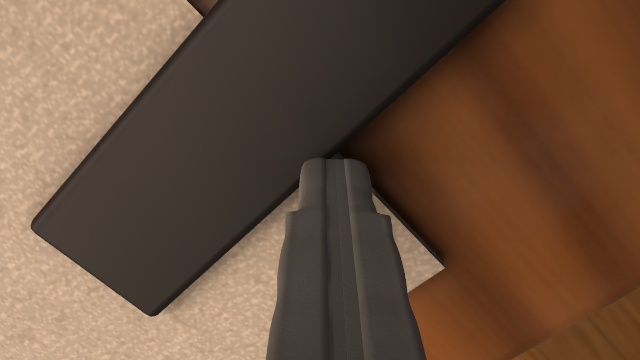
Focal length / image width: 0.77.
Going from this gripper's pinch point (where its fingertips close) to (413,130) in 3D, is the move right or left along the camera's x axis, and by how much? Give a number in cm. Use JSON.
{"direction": "right", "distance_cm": 2.8}

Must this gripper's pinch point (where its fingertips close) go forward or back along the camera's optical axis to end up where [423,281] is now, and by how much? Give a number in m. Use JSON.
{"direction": "forward", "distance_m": 0.024}

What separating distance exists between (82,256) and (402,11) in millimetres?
144

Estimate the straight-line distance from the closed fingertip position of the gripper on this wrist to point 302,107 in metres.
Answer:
0.028

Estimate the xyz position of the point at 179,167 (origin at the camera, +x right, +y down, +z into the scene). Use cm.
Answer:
(-4.8, -0.4, 16.9)

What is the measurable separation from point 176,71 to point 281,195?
0.174 ft

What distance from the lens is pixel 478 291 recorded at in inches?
7.89

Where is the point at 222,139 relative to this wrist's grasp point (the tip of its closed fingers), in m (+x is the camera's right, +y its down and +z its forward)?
(-0.037, -0.014, -0.004)

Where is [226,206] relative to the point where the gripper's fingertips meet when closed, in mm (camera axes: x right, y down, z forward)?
(-37, 9, 6)

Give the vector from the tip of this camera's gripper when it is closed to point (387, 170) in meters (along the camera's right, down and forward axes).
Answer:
(0.020, -0.004, 0.012)

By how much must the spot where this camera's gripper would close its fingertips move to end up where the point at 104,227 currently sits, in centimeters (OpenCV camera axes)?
(-8.3, 1.7, 1.3)

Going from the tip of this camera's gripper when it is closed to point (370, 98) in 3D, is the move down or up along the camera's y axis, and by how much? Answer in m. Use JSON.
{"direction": "up", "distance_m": 0.026}

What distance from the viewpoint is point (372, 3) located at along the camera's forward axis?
0.143 metres

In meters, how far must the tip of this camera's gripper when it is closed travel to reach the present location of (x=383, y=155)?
0.023

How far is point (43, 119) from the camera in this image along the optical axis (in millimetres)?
173

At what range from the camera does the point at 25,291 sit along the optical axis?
20.6 cm

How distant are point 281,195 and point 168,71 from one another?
0.054 m

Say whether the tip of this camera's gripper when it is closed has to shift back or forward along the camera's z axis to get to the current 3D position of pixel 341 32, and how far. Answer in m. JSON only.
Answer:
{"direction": "back", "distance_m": 0.021}

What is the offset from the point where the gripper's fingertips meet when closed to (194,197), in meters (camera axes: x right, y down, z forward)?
(-0.048, 0.006, 0.006)

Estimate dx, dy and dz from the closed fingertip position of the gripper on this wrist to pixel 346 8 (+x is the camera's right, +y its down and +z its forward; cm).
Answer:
(0.3, -5.0, -2.4)
